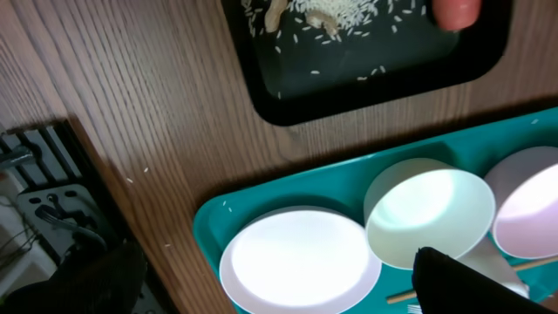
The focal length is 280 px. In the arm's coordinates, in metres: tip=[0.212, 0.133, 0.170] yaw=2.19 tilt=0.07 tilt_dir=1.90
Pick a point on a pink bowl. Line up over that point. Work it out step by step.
Pink bowl: at (521, 179)
Going straight down, the gripper lands at: (268, 116)
Gap right in the image ≈ 0.225 m
Gap up in the image ≈ -0.053 m
Image right, in the arm's axes = (cos(yaw), sin(yaw)) = (cos(2.19), sin(2.19)) = (-0.580, 0.814)
Image up, in the arm's axes = (-sin(yaw), cos(yaw)) = (-0.814, -0.580)
Move = gap right × image right + gap up × image up = 0.225 × (-0.580, 0.814) + (-0.053) × (-0.814, -0.580) = (-0.087, 0.214) m
New position = tip + move = (0.212, 0.133) + (-0.087, 0.214) = (0.125, 0.347) m
Length of the move = √((-0.087)² + 0.214²) = 0.231 m
Lined up before moving (within 0.02 m)? 0.231 ≥ 0.02, so no
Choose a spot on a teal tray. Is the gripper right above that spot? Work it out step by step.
Teal tray: at (472, 148)
Going straight down, the gripper lands at: (268, 116)
Gap right in the image ≈ 0.205 m
Gap up in the image ≈ -0.044 m
Image right, in the arm's axes = (cos(yaw), sin(yaw)) = (cos(2.19), sin(2.19)) = (-0.580, 0.814)
Image up, in the arm's axes = (-sin(yaw), cos(yaw)) = (-0.814, -0.580)
Move = gap right × image right + gap up × image up = 0.205 × (-0.580, 0.814) + (-0.044) × (-0.814, -0.580) = (-0.083, 0.192) m
New position = tip + move = (0.212, 0.133) + (-0.083, 0.192) = (0.129, 0.325) m
Length of the move = √((-0.083)² + 0.192²) = 0.209 m
Lined up (within 0.02 m)? 0.209 ≥ 0.02, so no
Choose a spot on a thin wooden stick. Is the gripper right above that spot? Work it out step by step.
Thin wooden stick: at (407, 295)
Going straight down, the gripper lands at: (268, 116)
Gap right in the image ≈ 0.189 m
Gap up in the image ≈ -0.264 m
Image right, in the arm's axes = (cos(yaw), sin(yaw)) = (cos(2.19), sin(2.19)) = (-0.580, 0.814)
Image up, in the arm's axes = (-sin(yaw), cos(yaw)) = (-0.814, -0.580)
Move = gap right × image right + gap up × image up = 0.189 × (-0.580, 0.814) + (-0.264) × (-0.814, -0.580) = (0.105, 0.307) m
New position = tip + move = (0.212, 0.133) + (0.105, 0.307) = (0.317, 0.440) m
Length of the move = √(0.105² + 0.307²) = 0.324 m
Lined up (within 0.02 m)? 0.324 ≥ 0.02, so no
